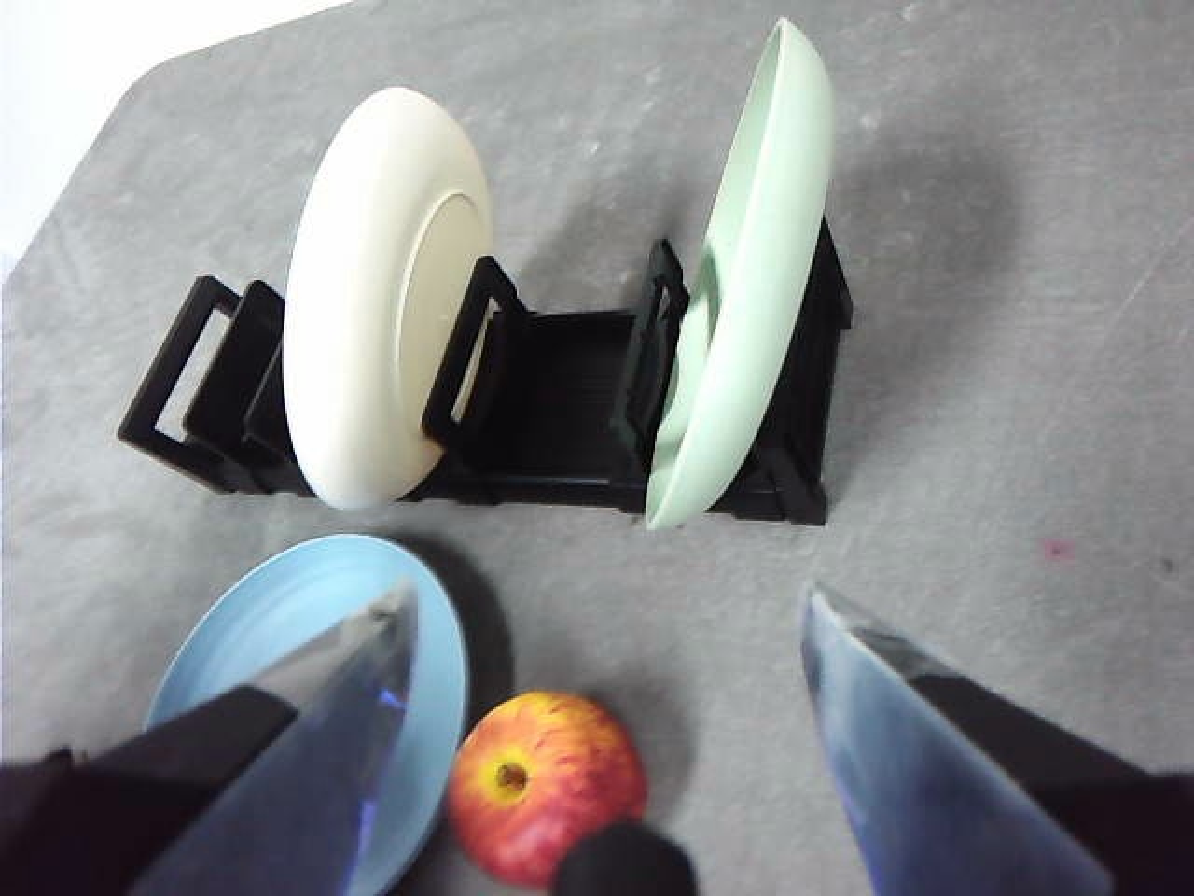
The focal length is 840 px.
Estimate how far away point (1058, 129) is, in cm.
41.8
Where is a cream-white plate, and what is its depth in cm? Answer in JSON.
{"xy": [383, 290], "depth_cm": 33.2}
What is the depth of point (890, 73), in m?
0.482
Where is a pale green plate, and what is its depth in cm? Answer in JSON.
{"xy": [747, 280], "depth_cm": 25.0}
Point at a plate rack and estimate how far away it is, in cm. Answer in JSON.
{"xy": [560, 402], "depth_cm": 46.4}
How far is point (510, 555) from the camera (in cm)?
43.5
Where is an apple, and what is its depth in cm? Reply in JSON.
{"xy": [547, 784], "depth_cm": 30.5}
